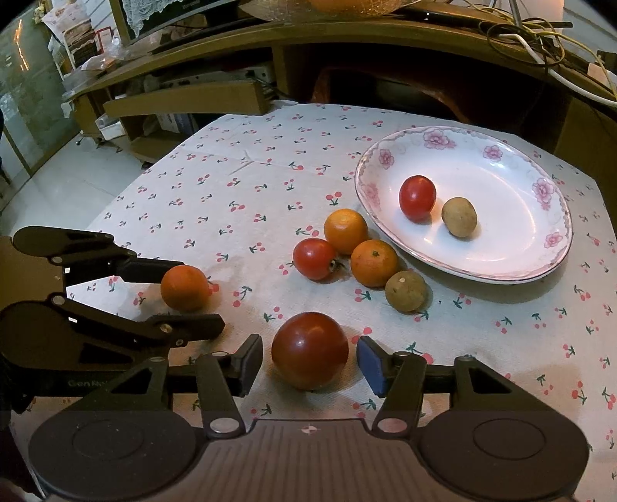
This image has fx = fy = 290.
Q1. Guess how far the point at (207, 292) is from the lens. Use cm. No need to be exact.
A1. 19 centimetres

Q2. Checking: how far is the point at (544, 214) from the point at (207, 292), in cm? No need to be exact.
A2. 27 centimetres

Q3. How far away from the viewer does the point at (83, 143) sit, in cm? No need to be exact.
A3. 141 centimetres

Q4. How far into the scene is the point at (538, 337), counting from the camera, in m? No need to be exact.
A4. 0.14 metres

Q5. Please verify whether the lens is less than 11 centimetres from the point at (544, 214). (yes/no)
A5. No

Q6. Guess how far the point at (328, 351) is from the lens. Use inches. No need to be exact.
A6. 5 inches

